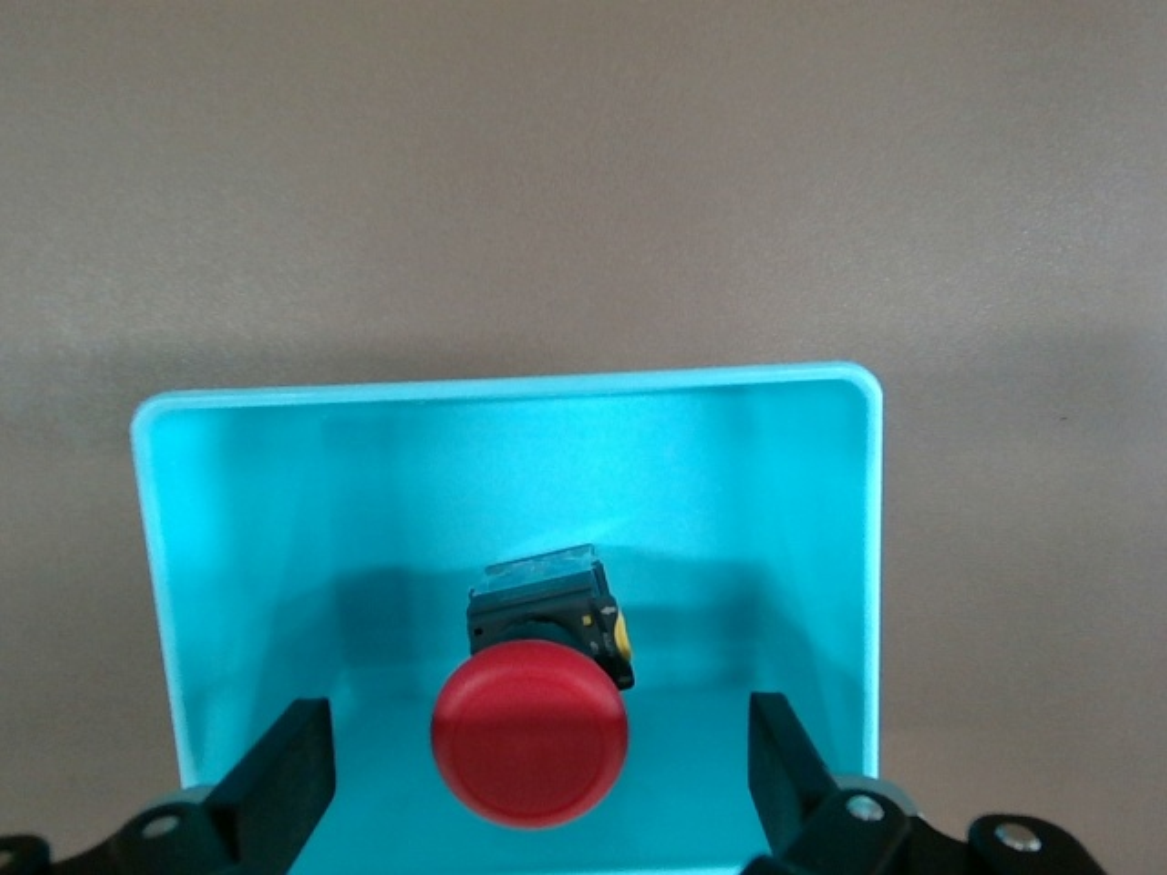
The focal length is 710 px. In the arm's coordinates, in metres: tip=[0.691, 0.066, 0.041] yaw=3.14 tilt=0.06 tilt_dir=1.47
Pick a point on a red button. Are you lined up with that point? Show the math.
Red button: pixel (529, 733)
Going straight down, the gripper lands at: (544, 712)
Offset right in the picture ≈ 0.000 m
Offset up in the picture ≈ 0.013 m (as if seen from straight overhead; perspective puts the point's pixel below the landing spot)
Picture right, in the arm's axes = (cos(yaw), sin(yaw)) = (cos(3.14), sin(3.14)) = (-1.000, 0.002)
Picture up, in the arm's axes = (-sin(yaw), cos(yaw)) = (-0.002, -1.000)
Move = offset right × picture right + offset up × picture up = 0.000 × (-1.000, 0.002) + 0.013 × (-0.002, -1.000) = (0.000, -0.013) m
Target = tip + move = (0.691, 0.066) + (0.000, -0.013) = (0.691, 0.053) m
Length of the move = √(0.000² + (-0.013)²) = 0.013 m
Lined up (within 0.02 m)? 0.013 < 0.02, so yes
